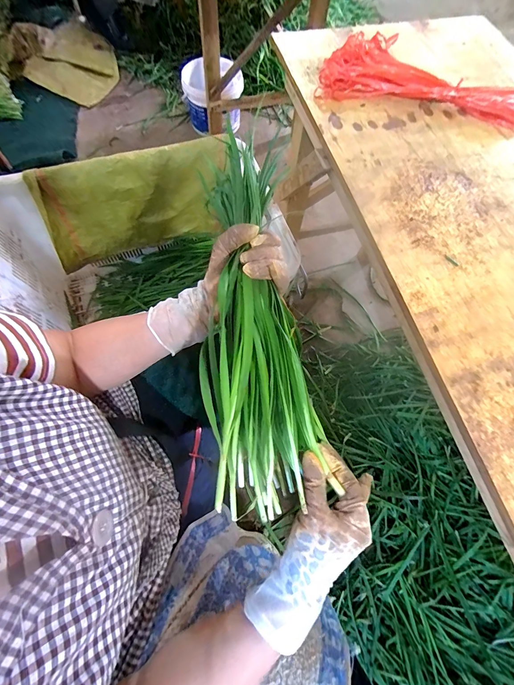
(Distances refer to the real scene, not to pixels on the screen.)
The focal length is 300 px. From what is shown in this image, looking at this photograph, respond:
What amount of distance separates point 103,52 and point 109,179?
4.315 feet

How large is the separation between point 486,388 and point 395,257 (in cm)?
18.0

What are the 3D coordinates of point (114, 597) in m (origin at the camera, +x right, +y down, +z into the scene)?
(-0.115, 0.206, 0.242)

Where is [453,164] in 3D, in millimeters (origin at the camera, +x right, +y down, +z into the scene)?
(290, -263, 444)

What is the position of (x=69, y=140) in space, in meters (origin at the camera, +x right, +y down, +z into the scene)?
(-0.805, -0.868, 1.290)

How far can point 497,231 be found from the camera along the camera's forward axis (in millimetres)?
405

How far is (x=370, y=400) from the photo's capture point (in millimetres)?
868

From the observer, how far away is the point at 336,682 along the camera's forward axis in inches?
12.60

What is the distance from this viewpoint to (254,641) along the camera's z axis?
0.912ft

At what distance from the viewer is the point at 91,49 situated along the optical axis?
4.823 ft

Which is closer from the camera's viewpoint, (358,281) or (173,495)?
(173,495)

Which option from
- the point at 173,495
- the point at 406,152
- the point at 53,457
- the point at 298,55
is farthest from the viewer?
the point at 298,55

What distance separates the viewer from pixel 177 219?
0.940 meters

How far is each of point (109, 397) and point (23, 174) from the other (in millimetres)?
651

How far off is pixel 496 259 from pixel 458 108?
29.7cm

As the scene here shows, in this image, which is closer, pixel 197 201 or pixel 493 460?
pixel 493 460

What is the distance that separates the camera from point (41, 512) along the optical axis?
0.680 ft

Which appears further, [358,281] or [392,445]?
[358,281]

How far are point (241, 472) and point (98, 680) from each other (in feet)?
0.638

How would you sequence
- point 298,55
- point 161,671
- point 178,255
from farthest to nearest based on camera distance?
point 178,255 > point 298,55 > point 161,671

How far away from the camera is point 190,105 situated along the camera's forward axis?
1.240 metres

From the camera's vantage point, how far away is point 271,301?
326 millimetres

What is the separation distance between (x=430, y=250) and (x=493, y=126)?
29.9 centimetres
